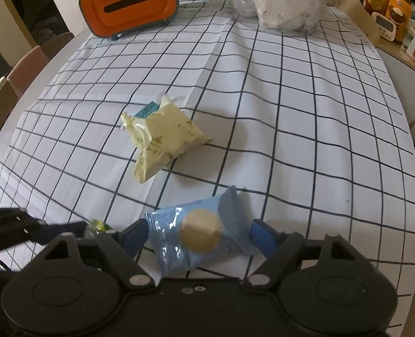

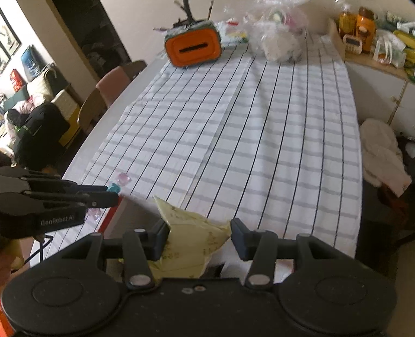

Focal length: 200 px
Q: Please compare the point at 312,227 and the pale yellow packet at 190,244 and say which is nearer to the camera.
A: The pale yellow packet at 190,244.
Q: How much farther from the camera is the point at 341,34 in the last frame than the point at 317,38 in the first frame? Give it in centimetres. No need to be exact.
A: 23 cm.
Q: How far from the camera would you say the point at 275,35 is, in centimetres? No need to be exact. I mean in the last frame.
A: 49 cm.
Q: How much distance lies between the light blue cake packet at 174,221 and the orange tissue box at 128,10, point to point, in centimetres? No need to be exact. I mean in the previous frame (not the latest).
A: 39 cm.
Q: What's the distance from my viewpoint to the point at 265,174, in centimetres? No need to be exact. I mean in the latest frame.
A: 38 cm.
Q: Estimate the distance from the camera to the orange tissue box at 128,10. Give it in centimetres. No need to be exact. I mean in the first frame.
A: 28 cm.
